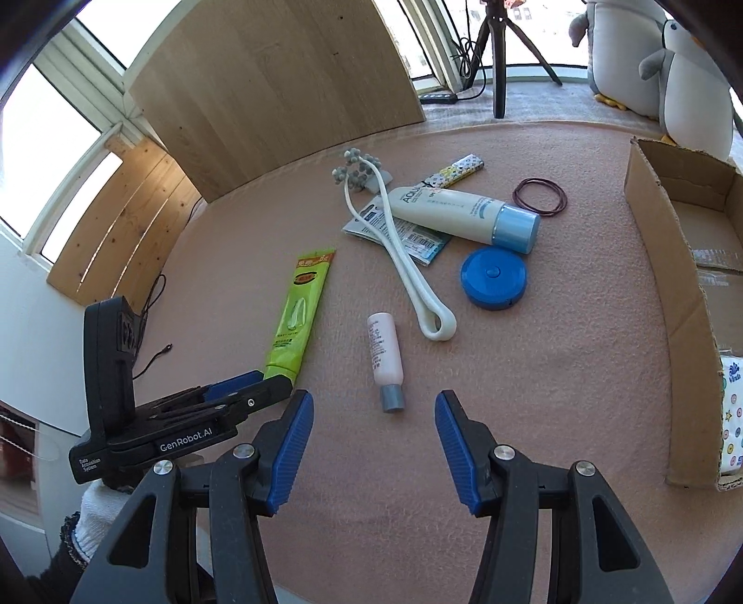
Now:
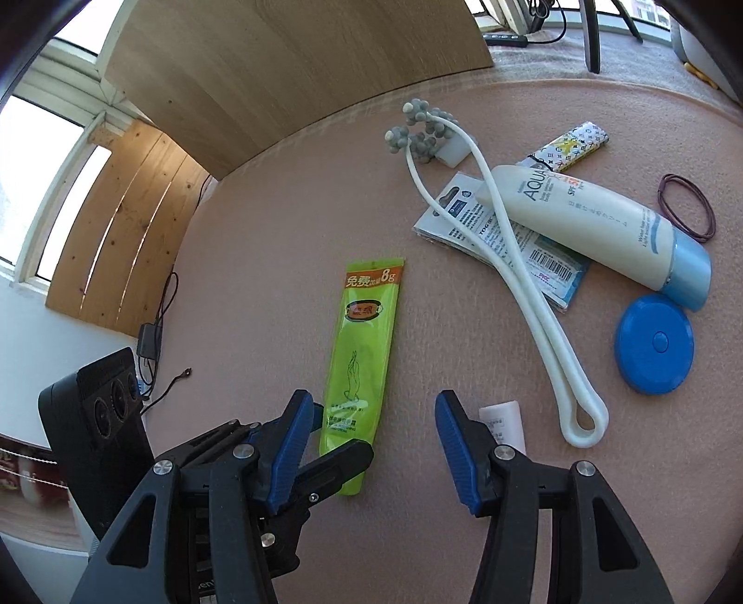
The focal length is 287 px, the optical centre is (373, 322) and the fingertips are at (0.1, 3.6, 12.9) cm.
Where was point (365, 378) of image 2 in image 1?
[301, 315]
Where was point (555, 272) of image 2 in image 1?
[423, 245]
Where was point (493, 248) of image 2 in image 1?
[383, 234]
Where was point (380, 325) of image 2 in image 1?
[314, 284]
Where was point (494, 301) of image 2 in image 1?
[386, 266]
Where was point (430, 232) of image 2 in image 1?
[351, 231]
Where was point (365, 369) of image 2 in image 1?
[302, 310]
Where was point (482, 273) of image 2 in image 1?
[381, 251]
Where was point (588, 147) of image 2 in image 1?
[464, 171]
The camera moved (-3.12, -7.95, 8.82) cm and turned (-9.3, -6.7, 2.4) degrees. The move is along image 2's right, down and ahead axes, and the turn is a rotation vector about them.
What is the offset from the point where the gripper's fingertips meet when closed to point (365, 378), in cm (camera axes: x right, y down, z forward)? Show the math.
Same point in image 1: (301, 315)
Lens distortion: small
Corrected for the turn = (301, 315) rotated by (9.3, 6.7, -2.4) degrees = (334, 271)
Parallax in y = 271 - 378 = -107 px
Pixels from centre = 271 - 322 = -51 px
Depth = (focal length * move down - pixels from centre * move ahead) / parallax = (287 * (-7.95) - (-51) * 8.82) / (-107) = (-2281.65 - (-449.82)) / (-107) = -1831.83 / (-107) = 17.1 cm
Right of the camera = (x - centre x) * depth / focal length = (365 - 373) * 17.1 / 287 = -0.5 cm
Down from the camera = (y - centre y) * depth / focal length = (378 - 322) * 17.1 / 287 = 3.3 cm
Offset = (right, down, depth) - fingertips = (-0.5, 3.3, 17.1) - (0.1, 3.6, 12.9) = (-0.6, -0.3, 4.2) cm
Would the fingertips close on that exact spot? no
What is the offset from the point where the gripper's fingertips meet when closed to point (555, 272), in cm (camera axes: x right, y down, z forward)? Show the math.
Same point in image 1: (423, 245)
Lens distortion: too large to triangulate
Depth by eye: about 12.9 cm
Right of the camera: about 9.7 cm
Down from the camera: about -2.6 cm
Offset = (right, down, depth) - fingertips = (9.7, -2.6, 12.9) - (0.1, 3.6, 12.9) = (9.6, -6.2, 0.0) cm
Would the fingertips close on that exact spot? no
